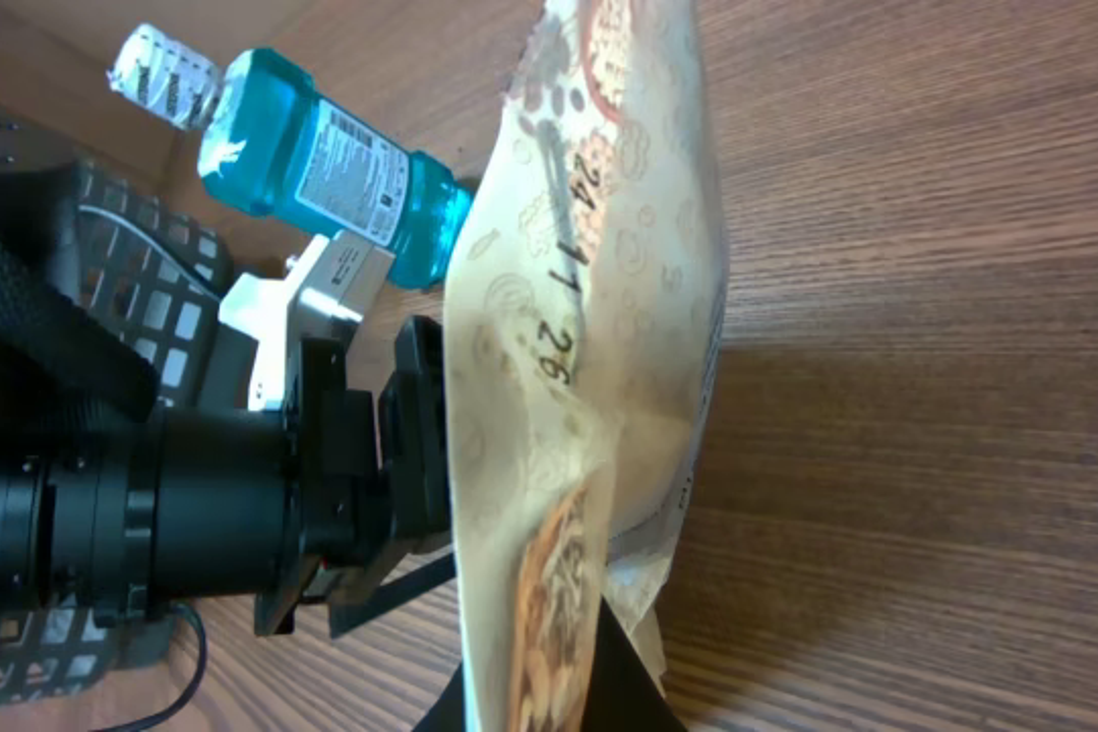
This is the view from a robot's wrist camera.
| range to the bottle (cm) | 30.9 |
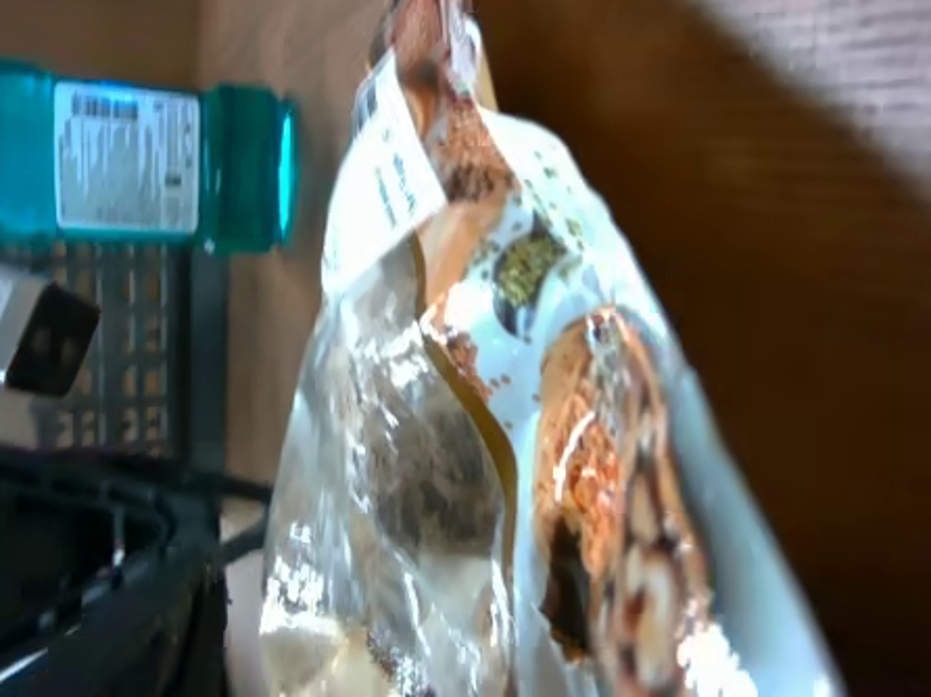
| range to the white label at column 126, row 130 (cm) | 26.9 |
